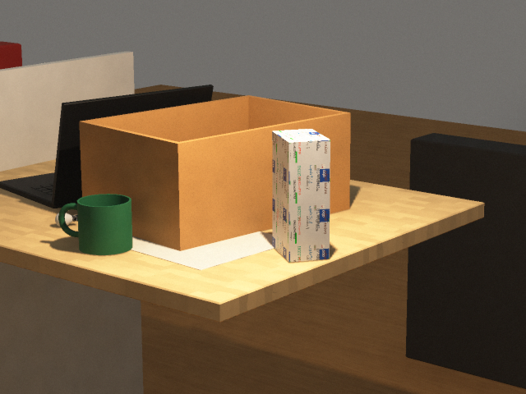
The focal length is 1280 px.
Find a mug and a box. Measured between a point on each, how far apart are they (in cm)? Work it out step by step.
Mug: at (101, 223), depth ≈ 195.2 cm
Box: at (301, 194), depth ≈ 190.1 cm
Difference in the image plane ≈ 30.6 cm
Depth difference = 195.2 - 190.1 = 5.1 cm
Total distance = sqrt(difference in the image plane^2 + depth difference^2) = sqrt(30.6^2 + 5.1^2) = 31.0 cm
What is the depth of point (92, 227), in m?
1.96
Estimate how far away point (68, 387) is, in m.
2.78
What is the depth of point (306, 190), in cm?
190.1
